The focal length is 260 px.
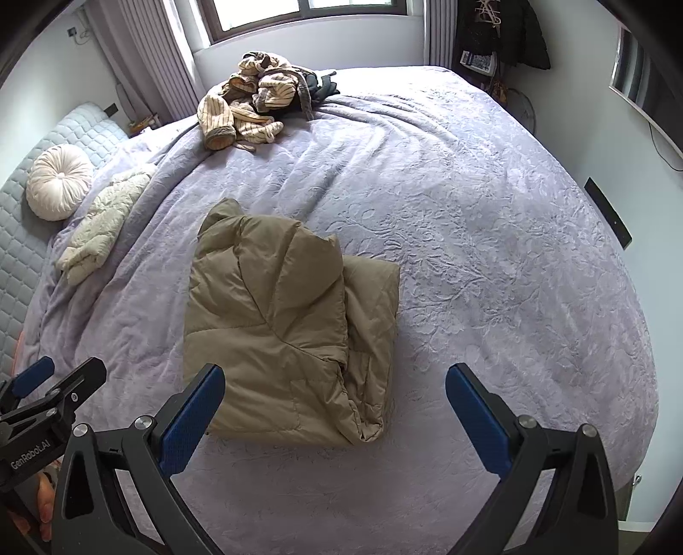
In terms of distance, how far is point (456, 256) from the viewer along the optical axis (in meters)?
0.43

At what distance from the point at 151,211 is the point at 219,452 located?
68.1 centimetres

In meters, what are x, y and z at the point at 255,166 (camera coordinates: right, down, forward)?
(-0.214, -0.340, 0.644)

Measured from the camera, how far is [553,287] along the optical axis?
0.36 metres

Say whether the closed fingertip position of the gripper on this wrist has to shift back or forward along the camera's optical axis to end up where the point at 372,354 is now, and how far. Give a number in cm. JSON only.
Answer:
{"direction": "forward", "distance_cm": 16.9}

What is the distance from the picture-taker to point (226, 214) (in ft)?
1.25

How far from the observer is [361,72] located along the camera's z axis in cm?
91.1

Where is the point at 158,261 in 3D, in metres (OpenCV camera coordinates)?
(-0.432, -0.071, 0.541)

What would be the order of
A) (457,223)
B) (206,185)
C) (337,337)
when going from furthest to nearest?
(206,185) > (457,223) > (337,337)

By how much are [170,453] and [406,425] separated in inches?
12.69

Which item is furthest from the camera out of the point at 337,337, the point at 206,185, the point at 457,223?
the point at 206,185

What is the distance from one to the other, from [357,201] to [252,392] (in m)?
0.41

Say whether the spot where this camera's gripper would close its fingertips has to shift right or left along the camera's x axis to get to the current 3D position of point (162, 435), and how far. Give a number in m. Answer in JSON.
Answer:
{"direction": "left", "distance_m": 0.058}

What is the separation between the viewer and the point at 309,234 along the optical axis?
306 millimetres

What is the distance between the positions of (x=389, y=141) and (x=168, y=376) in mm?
747

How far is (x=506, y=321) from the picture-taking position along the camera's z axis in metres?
0.36

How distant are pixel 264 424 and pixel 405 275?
31.1 centimetres

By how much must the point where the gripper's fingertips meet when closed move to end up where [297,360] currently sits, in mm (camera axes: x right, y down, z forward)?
(-44, 45, 169)

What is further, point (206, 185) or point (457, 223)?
point (206, 185)

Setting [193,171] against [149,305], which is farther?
[193,171]

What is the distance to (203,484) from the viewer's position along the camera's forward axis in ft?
1.01

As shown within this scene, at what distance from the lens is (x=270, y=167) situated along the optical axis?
0.62 meters

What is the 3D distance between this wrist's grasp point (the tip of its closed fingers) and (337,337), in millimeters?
181

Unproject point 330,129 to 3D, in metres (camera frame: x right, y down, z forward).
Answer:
(-0.010, -0.474, 0.671)

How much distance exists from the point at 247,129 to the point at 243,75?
28.3cm

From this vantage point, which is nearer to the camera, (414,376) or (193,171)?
(414,376)

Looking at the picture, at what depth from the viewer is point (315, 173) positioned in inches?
22.36
